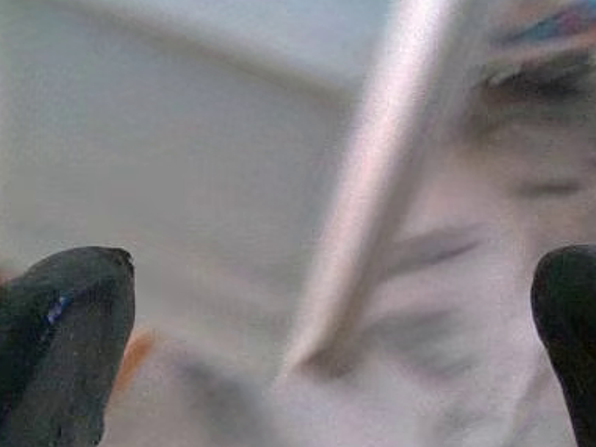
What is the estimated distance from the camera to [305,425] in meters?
0.933

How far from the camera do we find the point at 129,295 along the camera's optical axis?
0.100 m

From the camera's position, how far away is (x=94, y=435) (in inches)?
3.42

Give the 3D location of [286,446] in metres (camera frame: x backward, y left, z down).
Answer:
(-0.906, 0.017, 0.320)

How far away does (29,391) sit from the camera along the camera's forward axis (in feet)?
0.206

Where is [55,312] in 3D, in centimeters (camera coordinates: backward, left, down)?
(-7.1, 2.7, 1.0)

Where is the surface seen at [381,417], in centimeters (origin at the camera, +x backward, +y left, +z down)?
(-96.3, -12.8, 29.6)

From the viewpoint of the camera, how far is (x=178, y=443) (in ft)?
2.900

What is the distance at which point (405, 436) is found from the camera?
94.7cm

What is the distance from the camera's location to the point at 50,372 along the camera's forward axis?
2.66 inches

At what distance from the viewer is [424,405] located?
0.991 meters

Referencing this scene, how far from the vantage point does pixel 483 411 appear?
1003 mm
